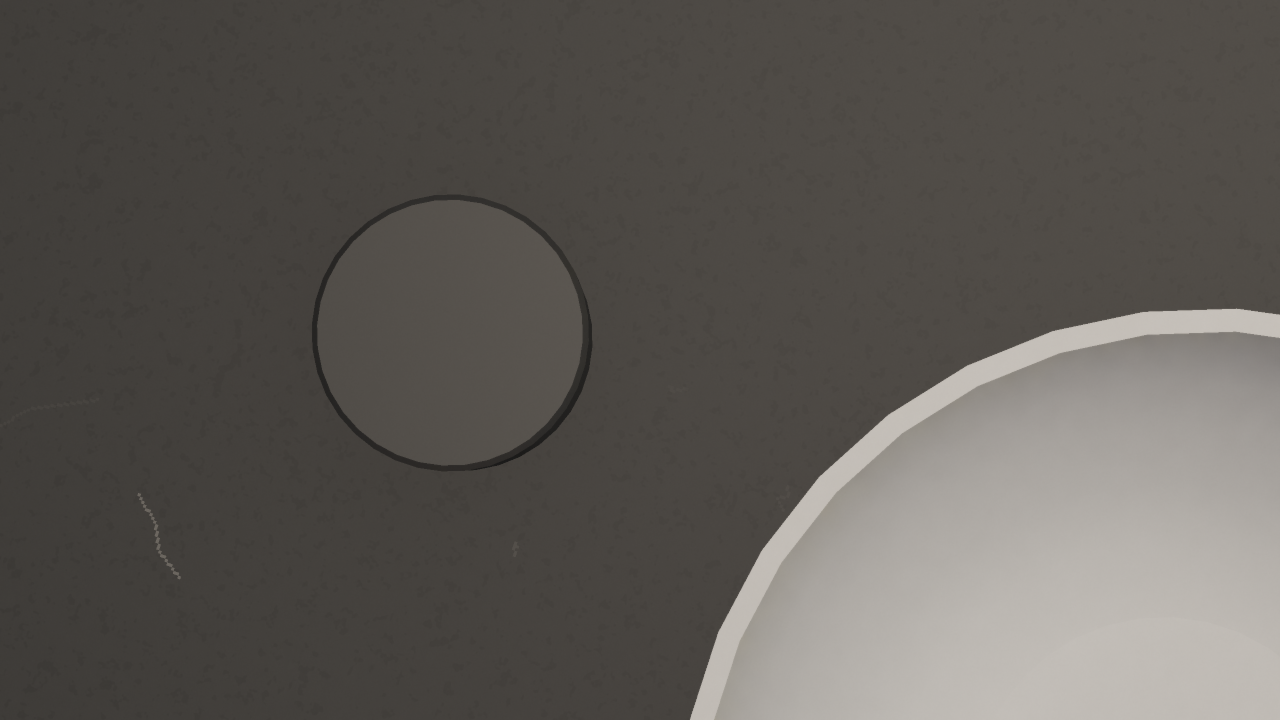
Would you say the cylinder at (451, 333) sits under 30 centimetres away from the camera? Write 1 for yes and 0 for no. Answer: 0
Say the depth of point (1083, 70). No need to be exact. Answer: About 51 centimetres.
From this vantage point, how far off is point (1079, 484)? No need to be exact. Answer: Looks like 49 centimetres.
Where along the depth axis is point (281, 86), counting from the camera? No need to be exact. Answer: 51 centimetres.
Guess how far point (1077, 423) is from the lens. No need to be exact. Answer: Approximately 48 centimetres.
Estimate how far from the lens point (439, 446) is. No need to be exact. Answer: Maybe 48 centimetres.
